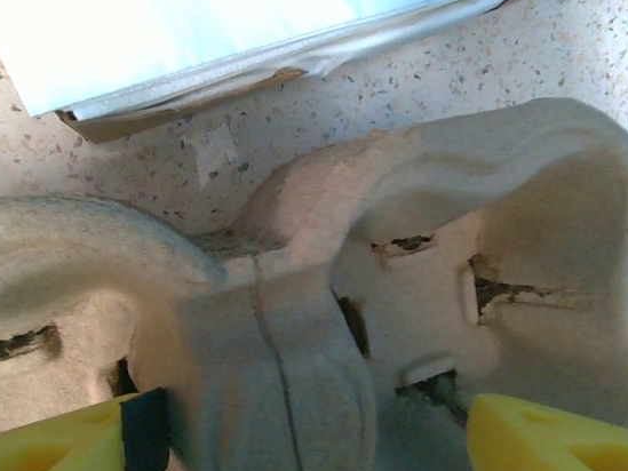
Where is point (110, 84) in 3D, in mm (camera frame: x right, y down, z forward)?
(-43, -32, 94)

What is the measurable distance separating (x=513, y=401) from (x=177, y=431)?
0.212ft

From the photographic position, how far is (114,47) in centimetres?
9.4

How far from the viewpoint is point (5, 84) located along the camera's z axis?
0.459 ft

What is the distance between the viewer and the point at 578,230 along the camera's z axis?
132 mm

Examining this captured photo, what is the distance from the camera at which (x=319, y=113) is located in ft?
0.58

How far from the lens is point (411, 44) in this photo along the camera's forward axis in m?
0.19

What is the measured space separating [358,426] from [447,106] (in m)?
0.15

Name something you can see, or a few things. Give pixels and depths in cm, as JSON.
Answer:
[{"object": "flat pale packet", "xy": [222, 32], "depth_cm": 10.2}]

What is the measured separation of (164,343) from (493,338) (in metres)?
0.11

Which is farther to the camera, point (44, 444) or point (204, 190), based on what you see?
point (204, 190)

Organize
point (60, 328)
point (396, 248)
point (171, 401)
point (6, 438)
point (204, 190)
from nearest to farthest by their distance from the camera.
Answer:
point (6, 438), point (171, 401), point (60, 328), point (396, 248), point (204, 190)

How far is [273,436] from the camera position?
82mm

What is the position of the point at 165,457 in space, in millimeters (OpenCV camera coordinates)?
(-30, 45, 88)

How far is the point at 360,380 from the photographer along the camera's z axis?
89 millimetres

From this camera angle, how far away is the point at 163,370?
93mm

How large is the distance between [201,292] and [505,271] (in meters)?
0.11
